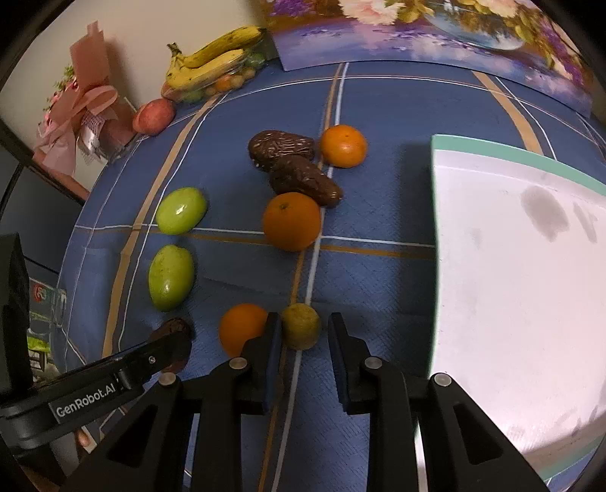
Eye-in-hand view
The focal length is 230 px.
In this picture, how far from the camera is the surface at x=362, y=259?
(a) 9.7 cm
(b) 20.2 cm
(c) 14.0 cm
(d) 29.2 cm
c
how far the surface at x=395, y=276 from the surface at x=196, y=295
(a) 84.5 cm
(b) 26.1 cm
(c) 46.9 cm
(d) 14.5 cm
d
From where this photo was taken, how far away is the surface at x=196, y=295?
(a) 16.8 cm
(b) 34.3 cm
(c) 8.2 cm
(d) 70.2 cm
a
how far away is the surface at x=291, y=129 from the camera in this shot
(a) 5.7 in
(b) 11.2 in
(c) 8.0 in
c
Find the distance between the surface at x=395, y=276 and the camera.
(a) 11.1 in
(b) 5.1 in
b
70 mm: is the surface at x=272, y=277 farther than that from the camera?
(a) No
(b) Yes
b
